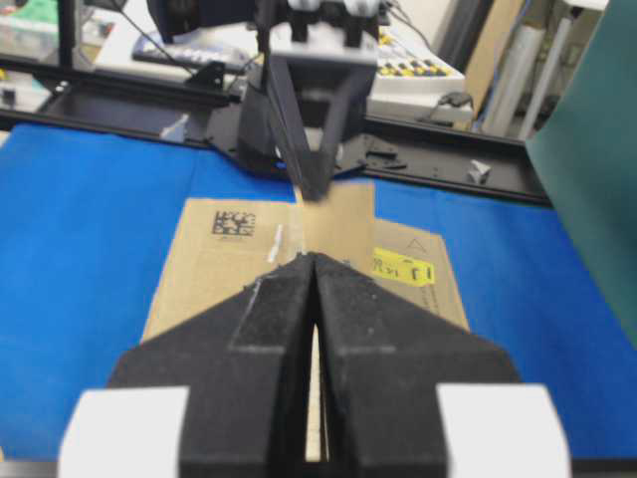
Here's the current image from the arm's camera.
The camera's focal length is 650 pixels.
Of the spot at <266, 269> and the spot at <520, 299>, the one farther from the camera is the spot at <520, 299>.
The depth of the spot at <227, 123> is 867 millimeters.
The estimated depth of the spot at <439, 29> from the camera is 2305 millimeters.
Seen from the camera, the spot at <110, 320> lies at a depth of 543 millimeters.
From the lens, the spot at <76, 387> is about 478 millimeters away.
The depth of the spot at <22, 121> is 809 millimeters.
